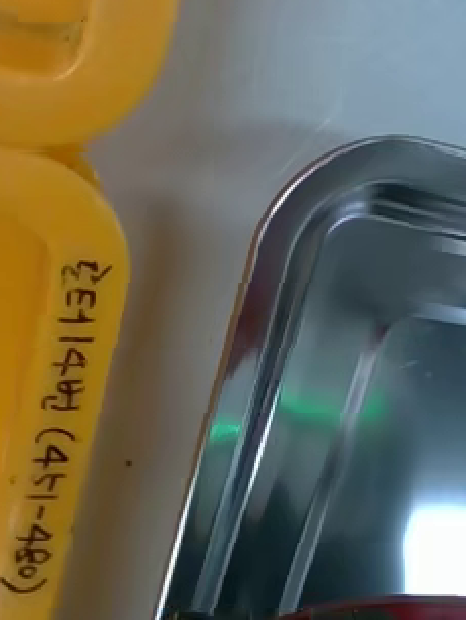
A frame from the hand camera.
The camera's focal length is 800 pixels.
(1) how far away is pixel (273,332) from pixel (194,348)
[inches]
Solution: The distance is about 1.2 inches.
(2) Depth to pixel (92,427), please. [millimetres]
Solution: Somewhere near 183 millimetres.
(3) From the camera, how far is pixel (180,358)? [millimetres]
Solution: I'd say 255 millimetres.
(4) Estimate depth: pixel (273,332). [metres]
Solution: It's 0.236 metres away.
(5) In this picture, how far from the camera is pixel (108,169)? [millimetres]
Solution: It's about 230 millimetres away.
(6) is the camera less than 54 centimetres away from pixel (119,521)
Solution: yes
